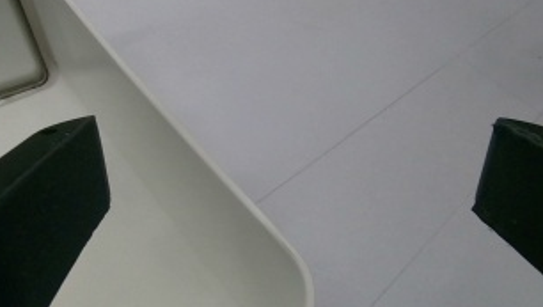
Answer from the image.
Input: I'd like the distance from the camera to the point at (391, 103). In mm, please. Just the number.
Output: 327
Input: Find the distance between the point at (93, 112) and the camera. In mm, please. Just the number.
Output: 255
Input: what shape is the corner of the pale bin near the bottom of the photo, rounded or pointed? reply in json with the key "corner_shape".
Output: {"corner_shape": "rounded"}
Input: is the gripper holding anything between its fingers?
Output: no, there's nothing held between the fingers.
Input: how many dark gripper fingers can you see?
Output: there are two dark gripper fingers in view.
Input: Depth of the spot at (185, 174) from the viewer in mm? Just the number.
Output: 172
